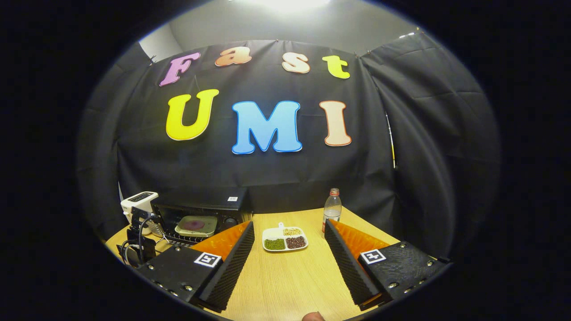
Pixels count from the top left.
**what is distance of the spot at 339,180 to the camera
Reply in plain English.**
The spot at 339,180 sits 695 millimeters from the camera.

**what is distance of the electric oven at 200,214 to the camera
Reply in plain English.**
The electric oven at 200,214 sits 328 millimeters from the camera.

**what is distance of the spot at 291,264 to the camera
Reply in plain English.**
The spot at 291,264 sits 308 millimeters from the camera.

